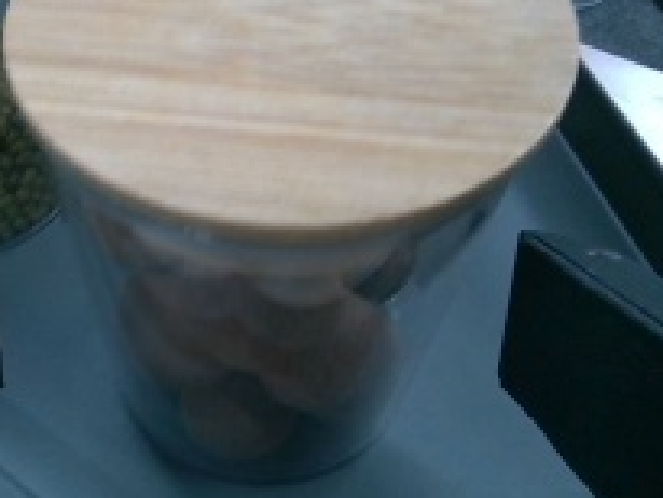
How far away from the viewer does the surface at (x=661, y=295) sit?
about 3.3 in
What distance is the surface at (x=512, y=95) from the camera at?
about 3.2 in
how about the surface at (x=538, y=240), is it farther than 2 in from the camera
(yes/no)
yes
